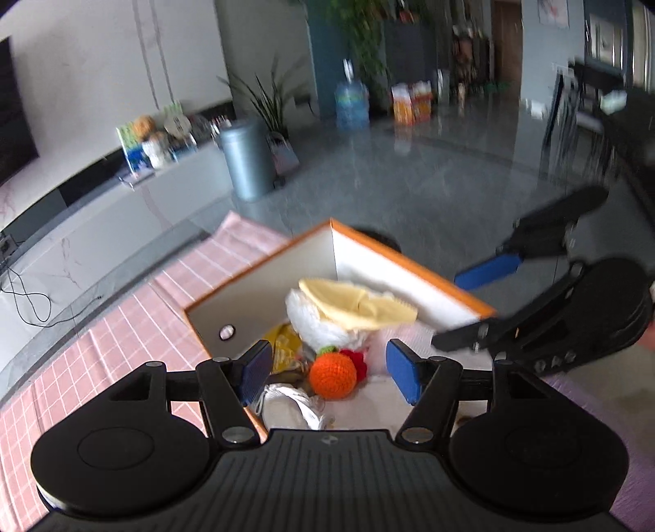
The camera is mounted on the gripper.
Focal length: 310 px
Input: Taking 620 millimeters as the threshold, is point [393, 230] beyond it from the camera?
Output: Yes
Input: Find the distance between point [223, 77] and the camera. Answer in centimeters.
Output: Maybe 147.5 centimeters.
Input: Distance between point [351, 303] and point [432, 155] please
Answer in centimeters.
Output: That's roughly 178.6 centimeters.
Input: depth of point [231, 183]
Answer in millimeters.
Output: About 1597 millimeters from the camera.
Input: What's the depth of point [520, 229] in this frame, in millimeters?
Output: Depth: 188 millimeters.
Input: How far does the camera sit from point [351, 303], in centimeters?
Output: About 31.0 centimeters from the camera.
